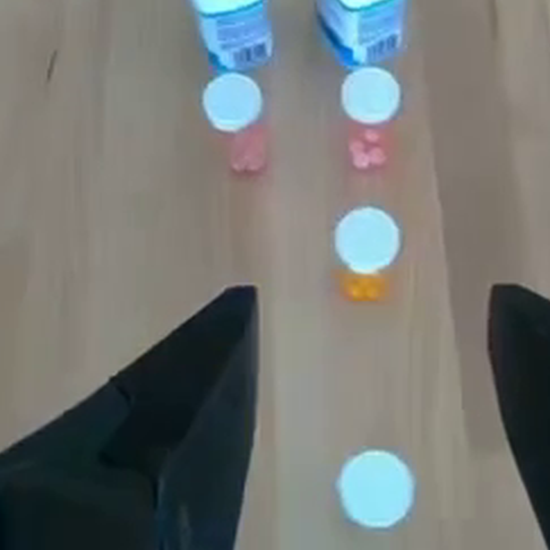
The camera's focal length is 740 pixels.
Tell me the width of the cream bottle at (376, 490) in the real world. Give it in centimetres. That'd be about 2.8 centimetres.
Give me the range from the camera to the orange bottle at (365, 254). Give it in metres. The depth is 0.304 metres.
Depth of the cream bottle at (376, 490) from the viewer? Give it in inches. Looks like 10.5 inches.
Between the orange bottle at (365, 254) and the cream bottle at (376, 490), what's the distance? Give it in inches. My estimate is 3.6 inches.
